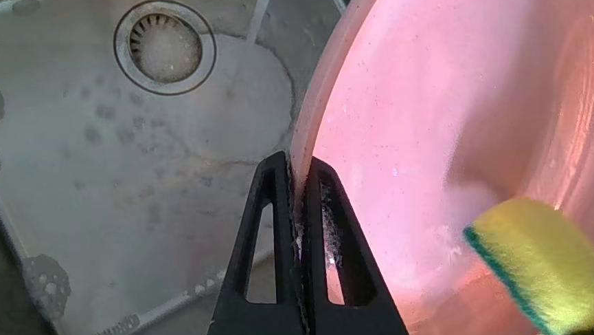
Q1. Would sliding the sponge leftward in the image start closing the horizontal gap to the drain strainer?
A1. yes

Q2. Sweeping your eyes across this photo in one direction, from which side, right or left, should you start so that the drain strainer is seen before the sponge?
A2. left

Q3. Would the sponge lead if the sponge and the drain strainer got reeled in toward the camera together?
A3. yes

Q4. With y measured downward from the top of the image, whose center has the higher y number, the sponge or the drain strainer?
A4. the sponge

